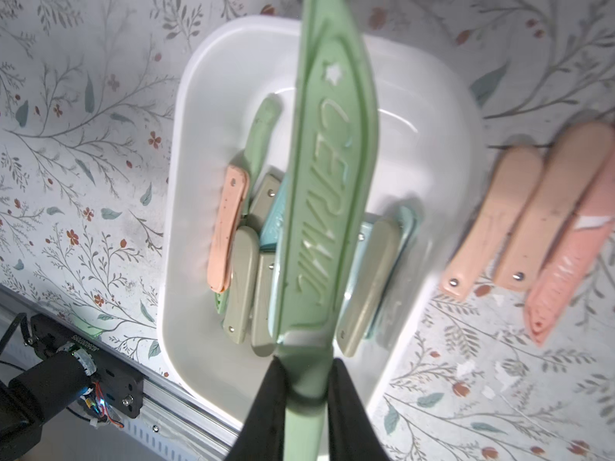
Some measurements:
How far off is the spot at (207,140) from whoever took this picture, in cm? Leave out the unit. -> 17.6
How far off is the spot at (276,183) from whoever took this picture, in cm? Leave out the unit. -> 20.1
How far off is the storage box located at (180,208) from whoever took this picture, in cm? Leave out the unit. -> 17.7
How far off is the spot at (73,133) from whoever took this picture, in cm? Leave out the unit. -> 27.1
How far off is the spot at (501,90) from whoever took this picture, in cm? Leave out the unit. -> 15.1
